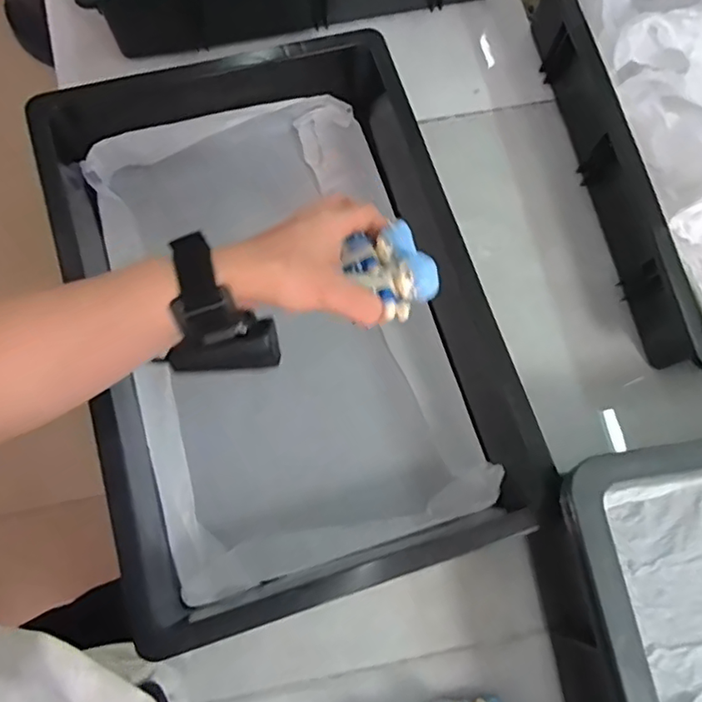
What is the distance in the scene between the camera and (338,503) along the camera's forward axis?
493 millimetres

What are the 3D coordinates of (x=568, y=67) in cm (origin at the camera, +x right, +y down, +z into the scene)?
(22.8, -29.8, 61.9)

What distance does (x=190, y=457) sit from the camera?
497mm

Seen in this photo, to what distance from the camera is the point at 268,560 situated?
1.551 feet

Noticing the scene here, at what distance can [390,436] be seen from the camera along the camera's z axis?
50.8 centimetres

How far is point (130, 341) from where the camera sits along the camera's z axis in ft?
1.147

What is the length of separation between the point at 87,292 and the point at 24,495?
40.76 inches

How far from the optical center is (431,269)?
1.181ft

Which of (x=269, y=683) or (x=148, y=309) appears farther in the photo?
(x=269, y=683)

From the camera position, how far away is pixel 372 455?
19.84 inches

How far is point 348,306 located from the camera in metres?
0.355

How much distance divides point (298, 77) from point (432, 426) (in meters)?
0.338

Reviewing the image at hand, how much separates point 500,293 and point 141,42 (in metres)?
0.430

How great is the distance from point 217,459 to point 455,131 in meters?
0.408

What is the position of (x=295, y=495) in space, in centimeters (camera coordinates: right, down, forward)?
(-4.6, 12.1, 49.0)

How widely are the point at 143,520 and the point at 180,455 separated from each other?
0.057 meters

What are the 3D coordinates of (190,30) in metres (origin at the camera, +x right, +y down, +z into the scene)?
(-0.159, -0.317, 0.584)

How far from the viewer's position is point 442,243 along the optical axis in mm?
502

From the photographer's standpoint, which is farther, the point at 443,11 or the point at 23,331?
the point at 443,11

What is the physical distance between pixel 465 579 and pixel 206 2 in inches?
22.64

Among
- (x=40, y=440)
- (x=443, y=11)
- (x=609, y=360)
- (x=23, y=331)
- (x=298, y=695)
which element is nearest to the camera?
(x=23, y=331)

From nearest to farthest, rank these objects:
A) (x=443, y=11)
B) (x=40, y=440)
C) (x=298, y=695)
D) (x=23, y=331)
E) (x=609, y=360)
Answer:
(x=23, y=331)
(x=298, y=695)
(x=609, y=360)
(x=443, y=11)
(x=40, y=440)

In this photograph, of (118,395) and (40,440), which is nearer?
(118,395)
